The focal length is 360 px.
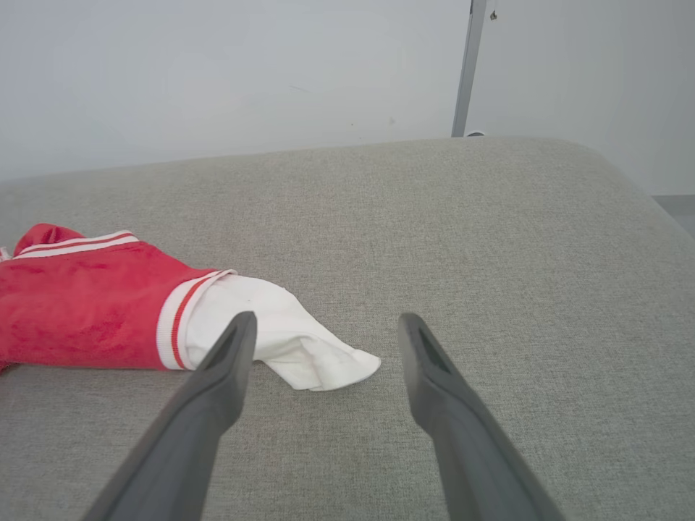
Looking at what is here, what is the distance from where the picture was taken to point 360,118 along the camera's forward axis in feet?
1.912

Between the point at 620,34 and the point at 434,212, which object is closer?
the point at 434,212

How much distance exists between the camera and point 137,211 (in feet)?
1.111

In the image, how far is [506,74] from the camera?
0.570 metres

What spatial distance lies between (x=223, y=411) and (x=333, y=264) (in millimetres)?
201

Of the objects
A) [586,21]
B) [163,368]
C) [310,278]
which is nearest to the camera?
[163,368]

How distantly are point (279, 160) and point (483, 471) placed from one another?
1.286 ft

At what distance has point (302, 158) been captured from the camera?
1.338 feet

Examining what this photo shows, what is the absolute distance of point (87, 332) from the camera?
0.642 ft

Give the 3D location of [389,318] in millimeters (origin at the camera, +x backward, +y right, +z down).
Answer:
(-243, 28, 39)

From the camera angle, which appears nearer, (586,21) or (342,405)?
(342,405)

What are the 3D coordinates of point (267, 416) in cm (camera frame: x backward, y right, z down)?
(-20.4, -4.6, 9.0)

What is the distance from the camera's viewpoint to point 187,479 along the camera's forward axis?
0.205 ft

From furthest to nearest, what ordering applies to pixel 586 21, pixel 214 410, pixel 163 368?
pixel 586 21
pixel 163 368
pixel 214 410

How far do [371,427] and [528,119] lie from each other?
24.08 inches

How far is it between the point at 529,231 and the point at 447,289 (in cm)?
10.0

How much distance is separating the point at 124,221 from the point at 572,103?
685 millimetres

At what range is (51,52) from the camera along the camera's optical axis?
1.539ft

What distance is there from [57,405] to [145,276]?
0.316 ft

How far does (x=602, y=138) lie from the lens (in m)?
0.657

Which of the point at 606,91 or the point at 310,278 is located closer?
the point at 310,278

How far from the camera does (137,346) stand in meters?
0.195

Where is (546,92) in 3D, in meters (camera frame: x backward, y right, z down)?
(-0.593, 0.320, -0.271)
